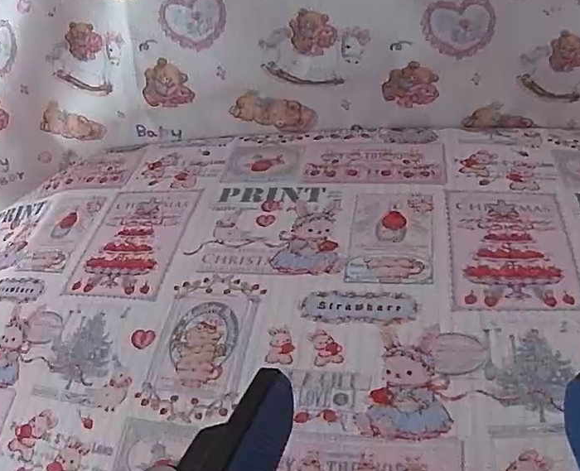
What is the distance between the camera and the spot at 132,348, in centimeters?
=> Roughly 19.7 centimeters.
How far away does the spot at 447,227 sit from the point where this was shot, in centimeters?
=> Roughly 21.6 centimeters.
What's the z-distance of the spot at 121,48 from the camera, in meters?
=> Roughly 0.260 meters.
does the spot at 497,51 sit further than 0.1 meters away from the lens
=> Yes.
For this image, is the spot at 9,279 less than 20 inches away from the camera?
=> Yes.
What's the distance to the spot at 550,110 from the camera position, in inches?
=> Roughly 10.0 inches.
